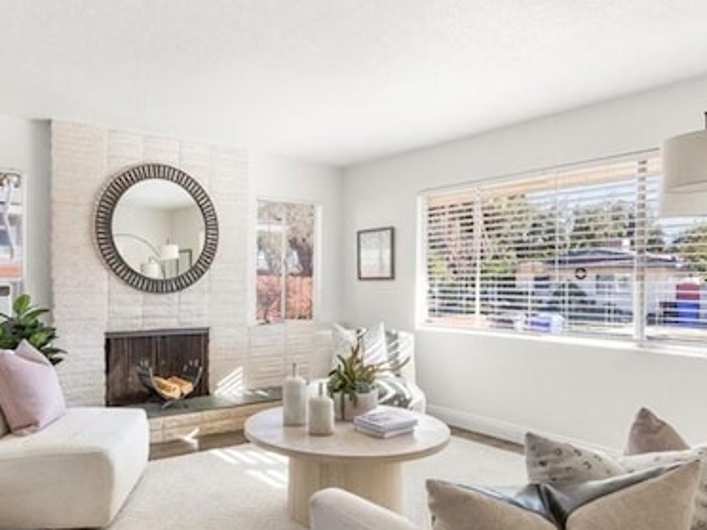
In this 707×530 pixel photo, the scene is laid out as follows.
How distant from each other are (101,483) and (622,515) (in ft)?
7.87

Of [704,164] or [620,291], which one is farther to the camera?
[620,291]

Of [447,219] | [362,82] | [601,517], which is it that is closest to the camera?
[601,517]

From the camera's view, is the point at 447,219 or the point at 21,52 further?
the point at 447,219

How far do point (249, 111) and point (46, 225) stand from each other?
1.85m

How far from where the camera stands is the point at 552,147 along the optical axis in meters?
4.45

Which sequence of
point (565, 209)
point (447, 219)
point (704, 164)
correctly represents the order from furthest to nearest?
point (447, 219)
point (565, 209)
point (704, 164)

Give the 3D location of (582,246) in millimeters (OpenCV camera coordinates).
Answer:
(1618, -128, 4312)

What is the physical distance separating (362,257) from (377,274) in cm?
30

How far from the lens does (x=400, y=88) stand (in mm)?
3755

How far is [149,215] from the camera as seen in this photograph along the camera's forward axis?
15.8 feet

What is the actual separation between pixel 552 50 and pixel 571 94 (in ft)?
2.71

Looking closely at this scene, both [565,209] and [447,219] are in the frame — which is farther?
[447,219]

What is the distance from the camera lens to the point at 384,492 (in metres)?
2.75

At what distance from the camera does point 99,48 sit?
3.02 metres

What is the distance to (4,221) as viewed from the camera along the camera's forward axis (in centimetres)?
417

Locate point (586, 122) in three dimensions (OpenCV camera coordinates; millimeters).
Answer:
(1606, -989, 4254)

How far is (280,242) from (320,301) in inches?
30.5

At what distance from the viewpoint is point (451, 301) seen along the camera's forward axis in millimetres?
5233

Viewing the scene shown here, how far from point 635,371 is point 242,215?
342cm

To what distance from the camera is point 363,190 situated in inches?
237

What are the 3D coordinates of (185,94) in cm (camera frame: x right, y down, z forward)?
(-113, -113, 378)

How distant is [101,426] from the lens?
9.80 feet
